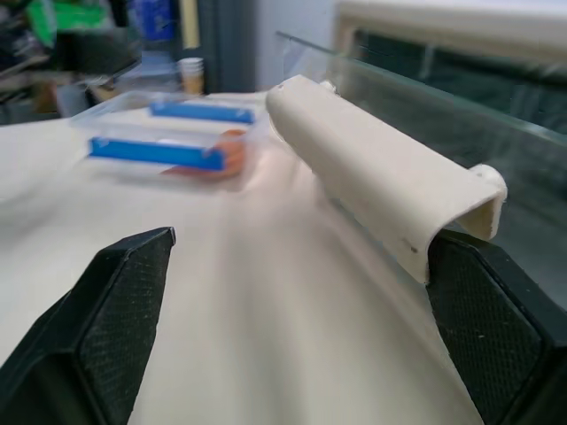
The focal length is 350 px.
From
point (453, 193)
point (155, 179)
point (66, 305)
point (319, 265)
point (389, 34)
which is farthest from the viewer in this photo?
point (155, 179)

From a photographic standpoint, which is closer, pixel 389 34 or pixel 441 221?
pixel 441 221

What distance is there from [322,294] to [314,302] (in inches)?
0.42

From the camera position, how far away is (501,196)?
9.0cm

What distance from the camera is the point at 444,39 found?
17.2cm

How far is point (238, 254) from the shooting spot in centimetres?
29.9

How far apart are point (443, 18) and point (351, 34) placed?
8.8cm

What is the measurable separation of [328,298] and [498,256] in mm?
193

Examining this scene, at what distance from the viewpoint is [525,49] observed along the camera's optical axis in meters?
0.135

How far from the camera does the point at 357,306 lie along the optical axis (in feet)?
0.817

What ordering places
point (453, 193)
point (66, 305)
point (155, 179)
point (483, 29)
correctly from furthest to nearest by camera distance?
point (155, 179)
point (483, 29)
point (453, 193)
point (66, 305)

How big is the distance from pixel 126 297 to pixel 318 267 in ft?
0.739

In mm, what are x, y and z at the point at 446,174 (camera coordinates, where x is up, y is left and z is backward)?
(10, -46, -95)

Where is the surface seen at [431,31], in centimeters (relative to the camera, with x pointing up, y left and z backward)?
(9.1, -7.7, -17.5)

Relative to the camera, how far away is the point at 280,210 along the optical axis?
0.358m

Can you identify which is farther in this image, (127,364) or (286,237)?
(286,237)

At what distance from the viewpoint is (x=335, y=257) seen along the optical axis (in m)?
0.294

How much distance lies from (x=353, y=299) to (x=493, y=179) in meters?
0.177

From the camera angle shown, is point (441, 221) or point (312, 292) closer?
point (441, 221)

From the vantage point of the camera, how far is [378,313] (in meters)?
0.243

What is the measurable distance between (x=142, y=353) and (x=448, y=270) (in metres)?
0.071

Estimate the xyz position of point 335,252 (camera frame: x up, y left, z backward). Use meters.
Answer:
(-0.035, -0.048, -0.299)

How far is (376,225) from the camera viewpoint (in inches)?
4.15
